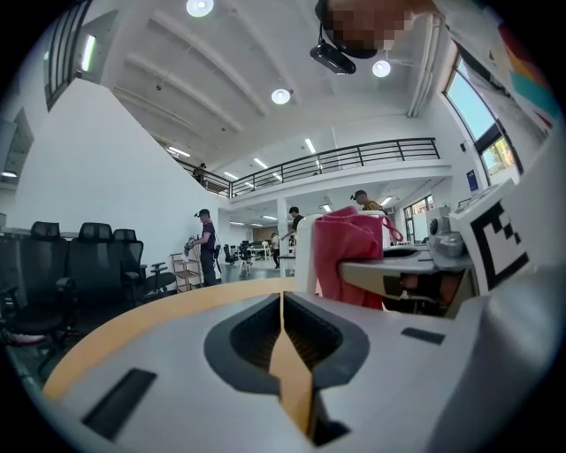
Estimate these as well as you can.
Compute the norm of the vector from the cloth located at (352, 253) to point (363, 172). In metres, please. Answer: 4.55 m
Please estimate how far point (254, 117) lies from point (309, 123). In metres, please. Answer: 2.31 m
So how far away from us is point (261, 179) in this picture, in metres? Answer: 5.70 m
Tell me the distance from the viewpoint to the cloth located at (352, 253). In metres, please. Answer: 0.12 m
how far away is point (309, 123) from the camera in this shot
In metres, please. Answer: 4.27 m
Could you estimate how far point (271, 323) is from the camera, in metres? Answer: 0.09 m
